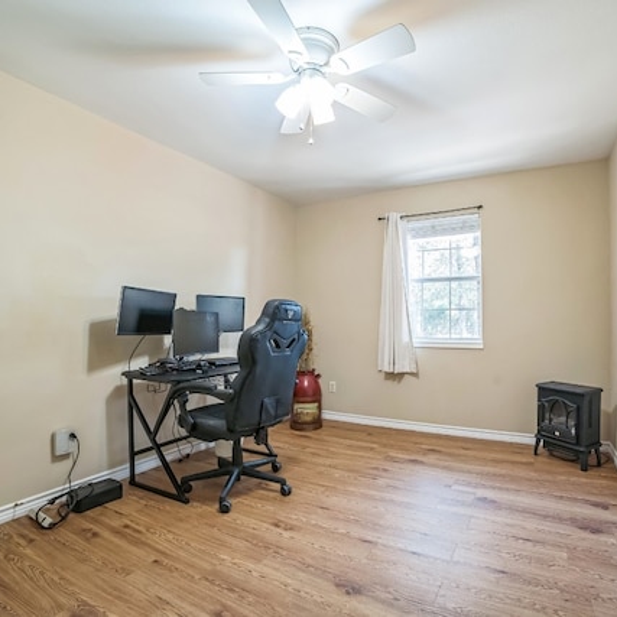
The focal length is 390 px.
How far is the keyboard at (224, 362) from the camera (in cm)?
300.3
